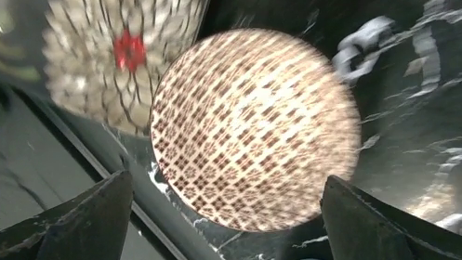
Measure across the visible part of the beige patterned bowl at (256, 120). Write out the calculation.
Real span ~ 11.4 cm
Edge pixels: (189, 206), (317, 52)
Span in the image = sqrt((317 - 189)**2 + (206 - 52)**2) = 200 px
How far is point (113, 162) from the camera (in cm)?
30.3
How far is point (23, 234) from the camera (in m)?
0.084
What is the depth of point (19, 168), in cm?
32.3
